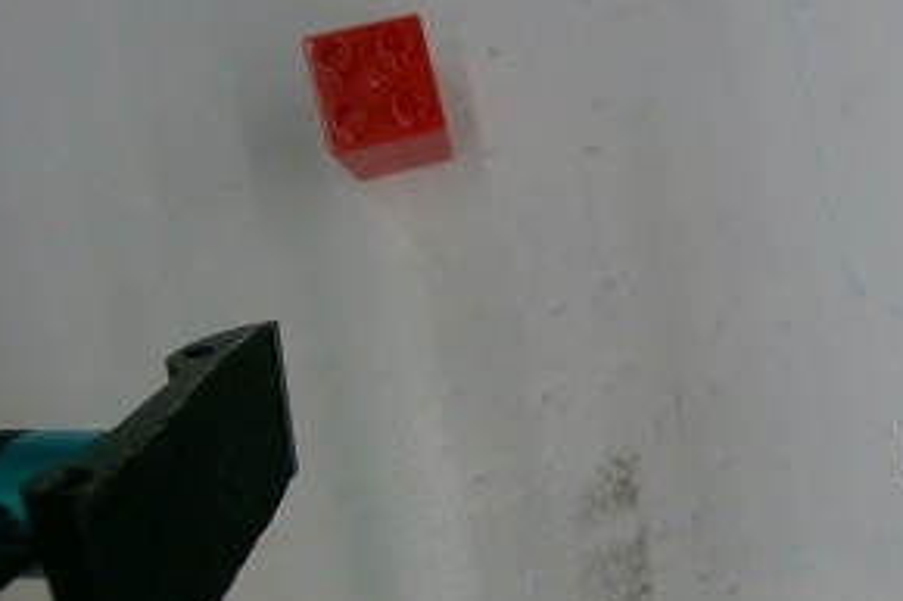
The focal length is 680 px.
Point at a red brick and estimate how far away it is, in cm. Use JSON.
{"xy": [378, 94], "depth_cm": 17.6}
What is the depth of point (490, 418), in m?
0.220
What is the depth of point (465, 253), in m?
0.219
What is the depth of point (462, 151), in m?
0.219
